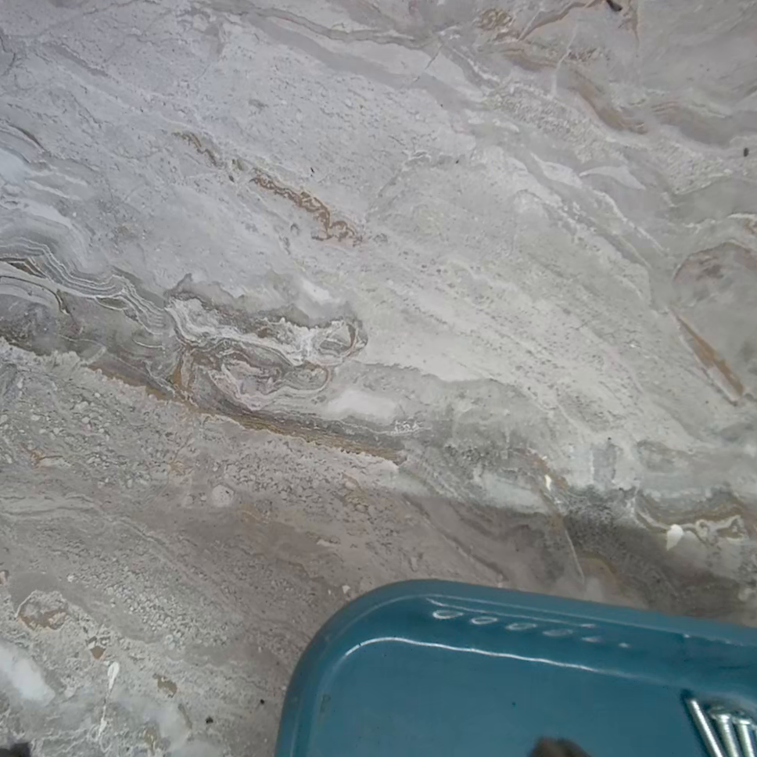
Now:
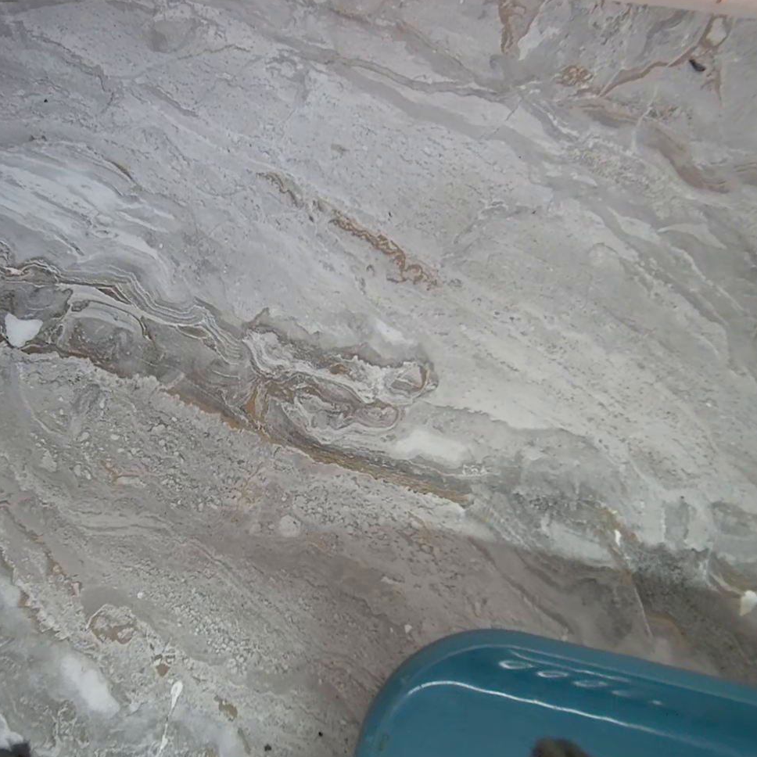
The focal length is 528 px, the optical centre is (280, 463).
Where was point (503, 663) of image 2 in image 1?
[435, 614]
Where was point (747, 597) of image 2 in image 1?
[672, 531]
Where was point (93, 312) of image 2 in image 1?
[5, 288]
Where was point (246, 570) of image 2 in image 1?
[179, 544]
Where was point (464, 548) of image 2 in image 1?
[399, 505]
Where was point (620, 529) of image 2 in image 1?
[550, 474]
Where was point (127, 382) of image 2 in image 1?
[46, 360]
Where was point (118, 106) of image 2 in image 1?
[21, 68]
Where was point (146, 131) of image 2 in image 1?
[53, 94]
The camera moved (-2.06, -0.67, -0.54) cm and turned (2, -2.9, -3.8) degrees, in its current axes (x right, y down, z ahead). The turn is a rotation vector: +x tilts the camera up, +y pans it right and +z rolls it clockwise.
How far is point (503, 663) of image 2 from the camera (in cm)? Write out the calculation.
In image 1: (435, 614)
Lens distortion: small, but non-square pixels can throw off triangulation
Estimated depth ≈ 21.0 cm
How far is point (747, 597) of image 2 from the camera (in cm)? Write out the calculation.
In image 1: (672, 531)
Lens distortion: small, but non-square pixels can throw off triangulation
Estimated depth ≈ 24.3 cm
